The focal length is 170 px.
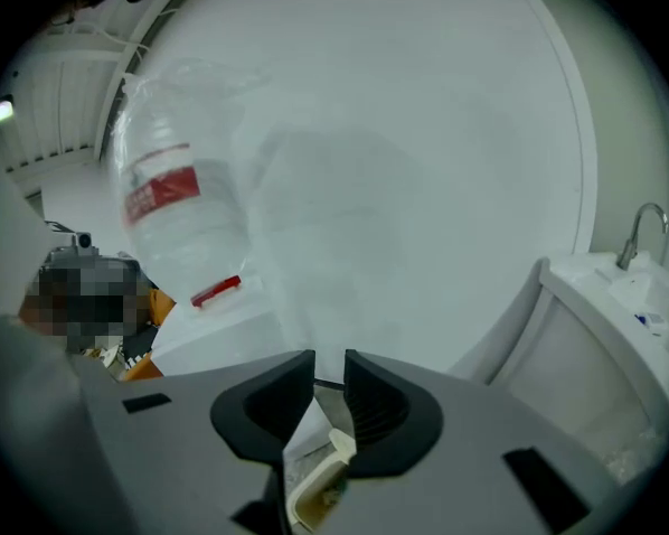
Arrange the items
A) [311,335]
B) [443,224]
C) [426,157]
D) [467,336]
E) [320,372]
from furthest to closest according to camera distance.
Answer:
[320,372], [311,335], [467,336], [443,224], [426,157]

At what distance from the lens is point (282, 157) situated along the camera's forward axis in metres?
0.45

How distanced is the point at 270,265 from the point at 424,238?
53.4 centimetres

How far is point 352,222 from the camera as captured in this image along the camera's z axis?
47.3 cm

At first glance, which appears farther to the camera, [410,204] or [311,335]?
[311,335]

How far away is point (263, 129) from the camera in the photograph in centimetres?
42.1

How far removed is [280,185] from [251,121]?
0.834 feet

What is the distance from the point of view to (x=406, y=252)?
461 millimetres

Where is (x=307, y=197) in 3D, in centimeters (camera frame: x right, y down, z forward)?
(-8.2, -21.0, 48.0)

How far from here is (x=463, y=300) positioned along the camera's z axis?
0.46 metres

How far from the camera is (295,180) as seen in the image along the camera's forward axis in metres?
0.47

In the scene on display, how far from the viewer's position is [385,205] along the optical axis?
0.43 meters

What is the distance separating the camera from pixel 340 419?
715 mm

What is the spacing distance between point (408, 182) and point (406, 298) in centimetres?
34.4

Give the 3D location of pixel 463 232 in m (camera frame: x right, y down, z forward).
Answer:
(0.354, -0.096, 0.390)

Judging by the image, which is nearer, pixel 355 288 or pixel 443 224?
pixel 443 224

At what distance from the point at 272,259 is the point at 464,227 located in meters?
0.63
